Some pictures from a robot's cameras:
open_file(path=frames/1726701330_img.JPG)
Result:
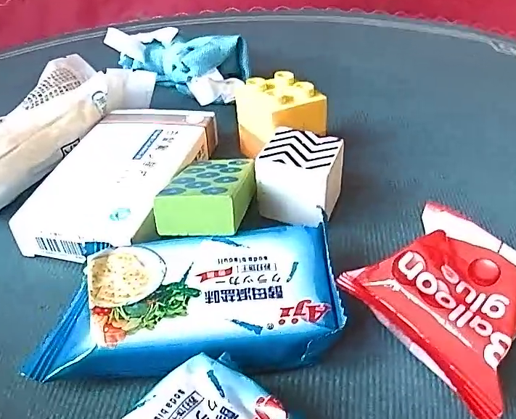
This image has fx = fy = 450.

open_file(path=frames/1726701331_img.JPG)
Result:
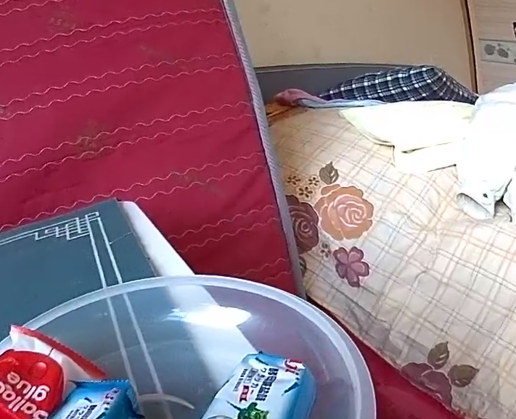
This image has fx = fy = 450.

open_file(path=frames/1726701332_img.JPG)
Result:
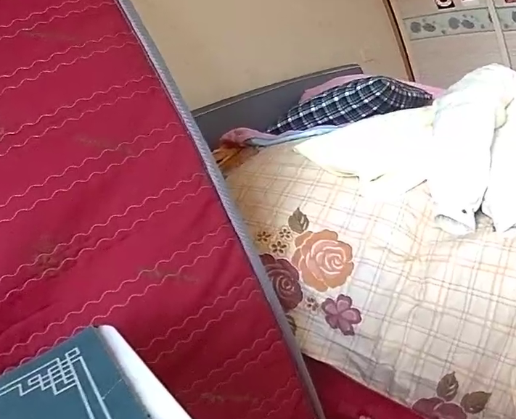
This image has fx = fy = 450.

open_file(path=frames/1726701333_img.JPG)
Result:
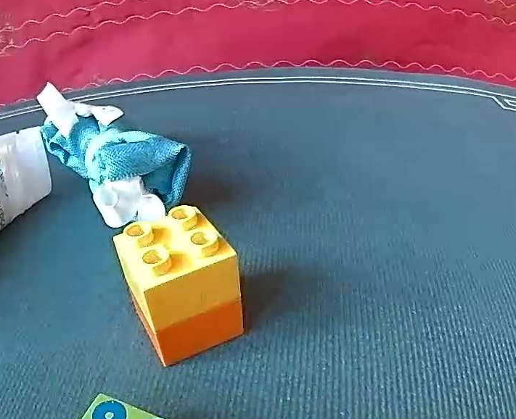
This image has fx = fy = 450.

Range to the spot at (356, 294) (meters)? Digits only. 0.171
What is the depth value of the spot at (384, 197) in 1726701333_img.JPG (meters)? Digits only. 0.226
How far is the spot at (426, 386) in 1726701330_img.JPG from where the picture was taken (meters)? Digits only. 0.131
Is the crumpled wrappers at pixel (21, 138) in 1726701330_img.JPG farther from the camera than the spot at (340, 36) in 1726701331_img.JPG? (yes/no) no
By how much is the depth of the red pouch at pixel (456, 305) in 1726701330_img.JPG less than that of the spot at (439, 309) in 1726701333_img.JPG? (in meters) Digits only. 0.035
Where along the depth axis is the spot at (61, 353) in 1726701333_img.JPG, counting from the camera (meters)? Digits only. 0.149
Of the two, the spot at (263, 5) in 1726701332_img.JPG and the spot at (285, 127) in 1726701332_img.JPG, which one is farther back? spot at (263, 5) in 1726701332_img.JPG
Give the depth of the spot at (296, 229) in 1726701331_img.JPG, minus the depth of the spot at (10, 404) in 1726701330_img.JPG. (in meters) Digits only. 0.825
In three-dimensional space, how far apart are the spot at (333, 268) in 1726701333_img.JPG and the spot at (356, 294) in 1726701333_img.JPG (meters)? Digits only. 0.016
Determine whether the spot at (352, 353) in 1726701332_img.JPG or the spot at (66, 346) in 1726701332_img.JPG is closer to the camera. spot at (66, 346) in 1726701332_img.JPG
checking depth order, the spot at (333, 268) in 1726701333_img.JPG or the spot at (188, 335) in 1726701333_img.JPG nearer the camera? spot at (188, 335) in 1726701333_img.JPG
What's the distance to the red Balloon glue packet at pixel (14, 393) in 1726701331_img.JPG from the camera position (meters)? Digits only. 0.197
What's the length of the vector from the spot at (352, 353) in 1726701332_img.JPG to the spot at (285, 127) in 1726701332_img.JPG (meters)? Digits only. 0.648
